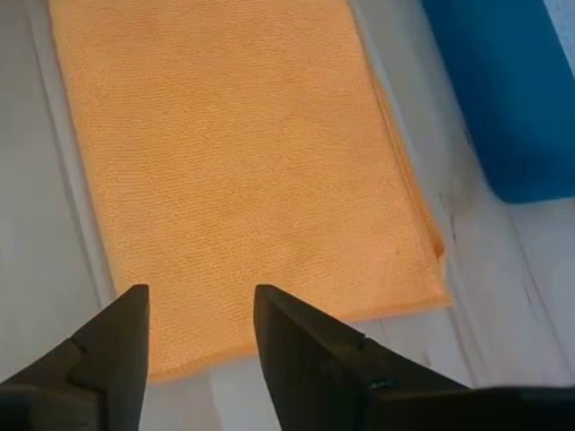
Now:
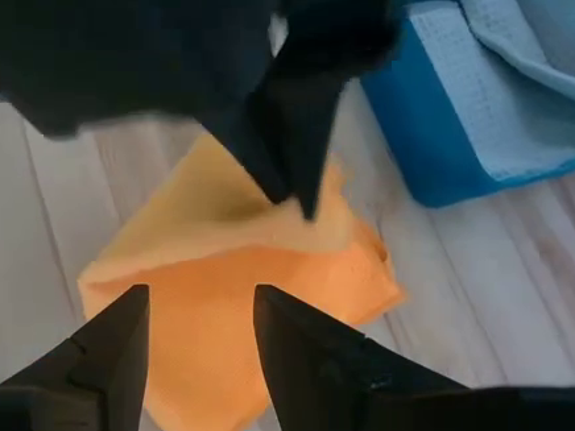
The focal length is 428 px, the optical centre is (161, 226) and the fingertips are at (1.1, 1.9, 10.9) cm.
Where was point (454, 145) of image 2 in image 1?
[556, 124]
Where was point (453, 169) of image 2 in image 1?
[546, 156]
